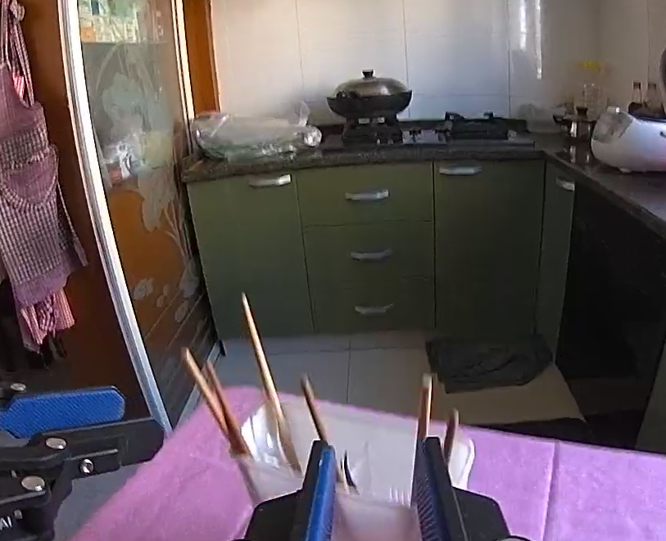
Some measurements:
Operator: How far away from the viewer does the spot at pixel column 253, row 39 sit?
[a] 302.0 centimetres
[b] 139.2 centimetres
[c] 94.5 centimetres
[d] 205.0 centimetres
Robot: d
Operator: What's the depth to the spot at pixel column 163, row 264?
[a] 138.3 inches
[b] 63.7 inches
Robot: b
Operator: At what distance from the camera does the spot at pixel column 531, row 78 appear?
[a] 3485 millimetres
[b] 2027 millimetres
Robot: b
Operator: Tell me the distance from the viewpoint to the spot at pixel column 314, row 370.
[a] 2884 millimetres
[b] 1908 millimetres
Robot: b
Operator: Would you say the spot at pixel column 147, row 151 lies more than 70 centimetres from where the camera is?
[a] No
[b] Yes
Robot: b
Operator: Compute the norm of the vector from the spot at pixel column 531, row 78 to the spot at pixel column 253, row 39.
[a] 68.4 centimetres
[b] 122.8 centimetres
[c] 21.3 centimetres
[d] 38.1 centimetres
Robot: b
